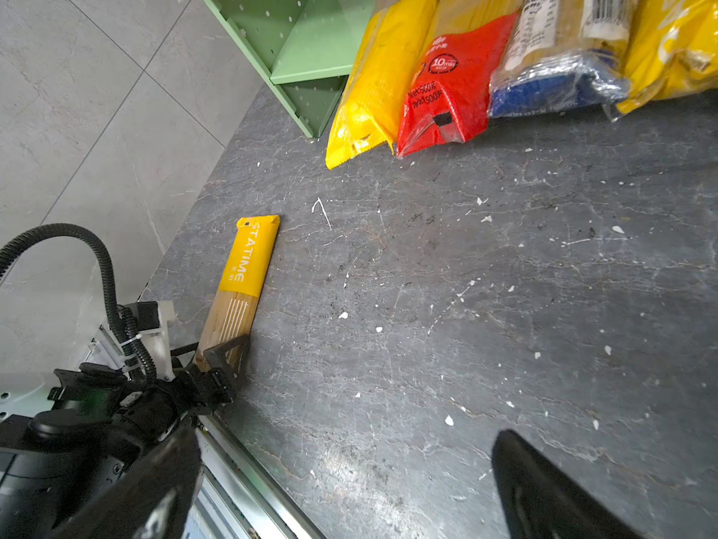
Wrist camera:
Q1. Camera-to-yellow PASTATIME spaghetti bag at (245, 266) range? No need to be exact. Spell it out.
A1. Eighteen inches.

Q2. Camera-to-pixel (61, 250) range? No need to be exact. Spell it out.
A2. Twenty-two inches.

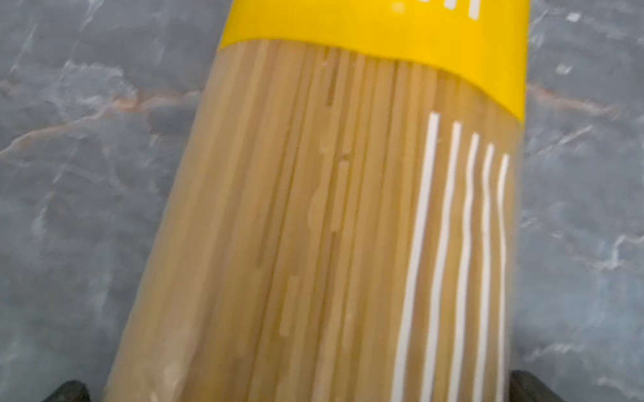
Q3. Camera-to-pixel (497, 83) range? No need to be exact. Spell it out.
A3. Four inches.

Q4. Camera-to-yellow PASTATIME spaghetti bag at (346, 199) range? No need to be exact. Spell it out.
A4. Three inches.

